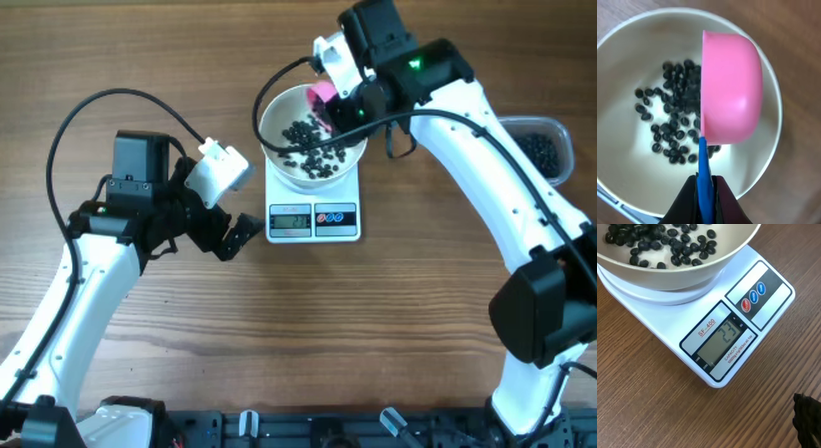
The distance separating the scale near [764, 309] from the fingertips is 17 cm.
